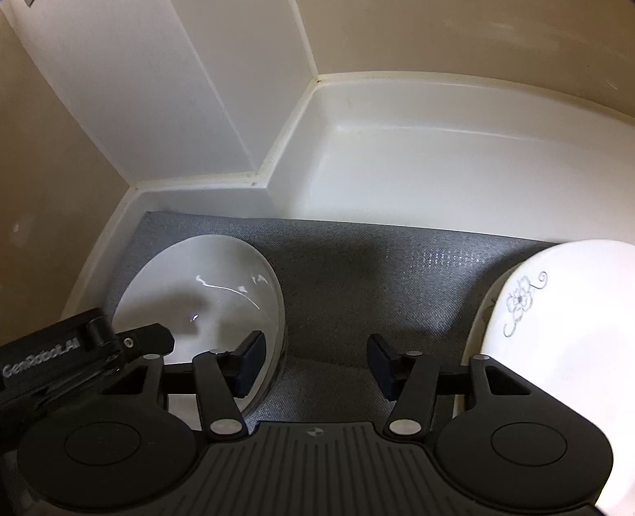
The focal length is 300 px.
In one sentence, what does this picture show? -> A black gripper reaches over a grey mat with a whitish bowl on the left and stacked white dishes on the right, in the corner of a pale, raised-edge surface.
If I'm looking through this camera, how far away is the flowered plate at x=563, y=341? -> 0.135 m
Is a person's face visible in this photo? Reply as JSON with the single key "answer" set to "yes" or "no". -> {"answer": "no"}
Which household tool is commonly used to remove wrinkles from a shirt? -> A clothes iron
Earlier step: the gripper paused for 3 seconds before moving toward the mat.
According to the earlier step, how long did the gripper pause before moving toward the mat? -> 3 seconds
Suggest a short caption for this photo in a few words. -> Gripper above dishes on a mat
